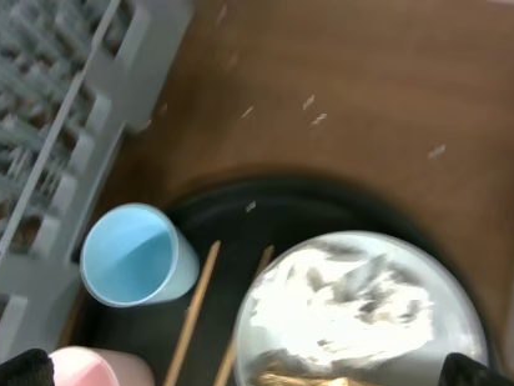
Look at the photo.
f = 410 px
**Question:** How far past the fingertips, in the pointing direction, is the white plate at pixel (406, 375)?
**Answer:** around 6.6 in

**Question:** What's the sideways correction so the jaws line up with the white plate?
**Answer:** right by 5.0 in

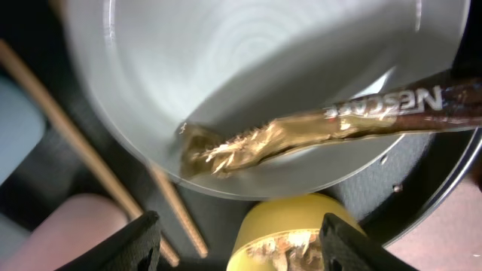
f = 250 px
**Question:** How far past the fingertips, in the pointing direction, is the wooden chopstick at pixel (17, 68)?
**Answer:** around 3.0 in

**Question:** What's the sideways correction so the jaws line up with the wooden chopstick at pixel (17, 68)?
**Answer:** left by 5.3 in

